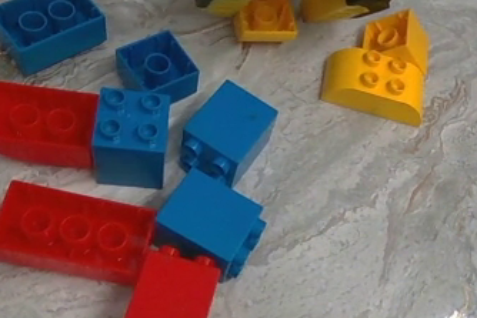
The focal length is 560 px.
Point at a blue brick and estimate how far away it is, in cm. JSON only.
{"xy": [53, 23], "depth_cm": 28.9}
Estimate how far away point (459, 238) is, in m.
0.32
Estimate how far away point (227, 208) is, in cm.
25.4
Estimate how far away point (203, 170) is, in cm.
28.0
